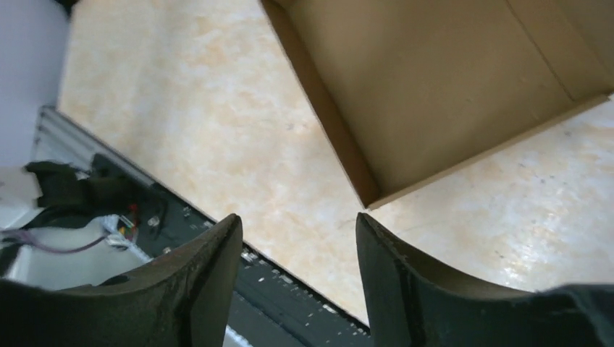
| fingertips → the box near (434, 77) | 229 mm |
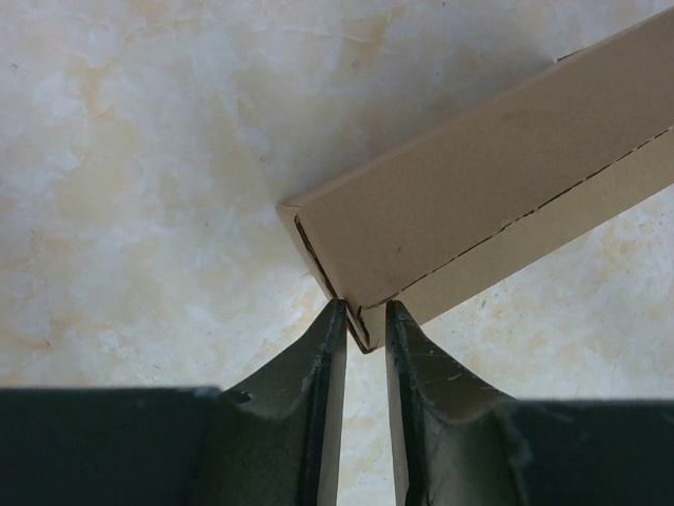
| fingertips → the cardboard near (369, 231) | 34 mm |
